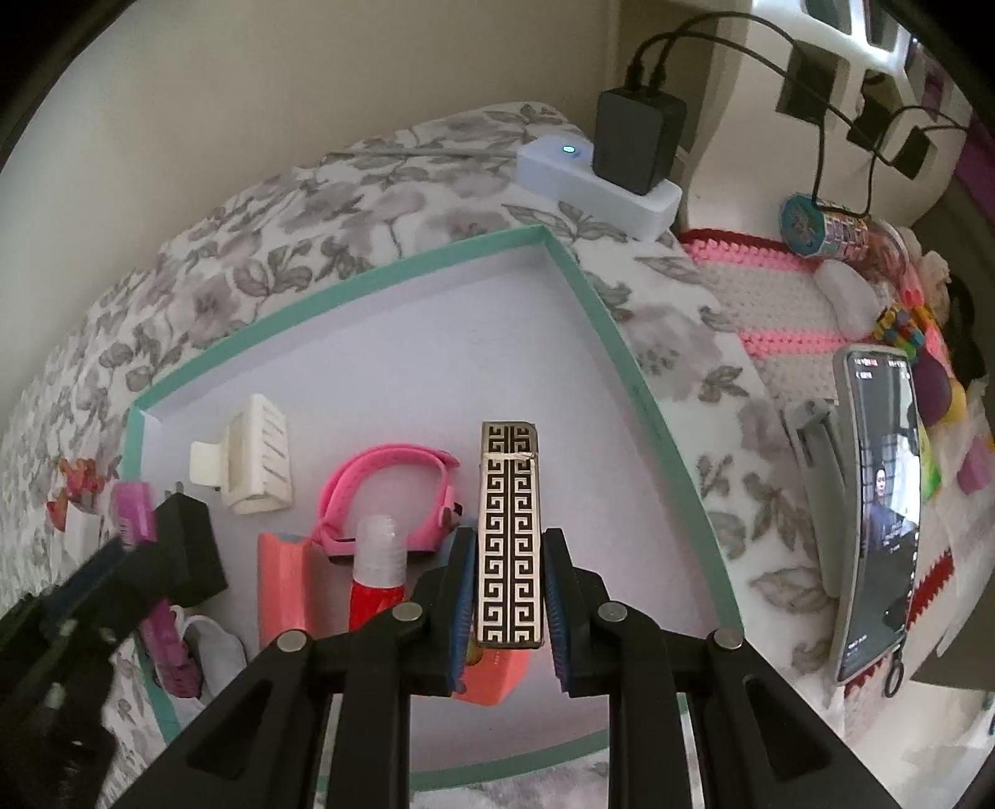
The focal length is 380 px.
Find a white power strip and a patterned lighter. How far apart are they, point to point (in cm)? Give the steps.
White power strip: at (554, 164), depth ≈ 20.3 cm
Patterned lighter: at (509, 588), depth ≈ 10.5 cm
Gap across the image ≈ 22.5 cm
Depth gap = 20.3 − 10.5 = 9.8 cm
Distance = √(gap across the image² + depth gap²) = √(22.5² + 9.8²) = 24.5 cm
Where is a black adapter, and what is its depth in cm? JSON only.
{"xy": [637, 127], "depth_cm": 14.5}
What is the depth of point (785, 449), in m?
0.158
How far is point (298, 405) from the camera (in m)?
0.178
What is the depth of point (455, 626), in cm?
7.7
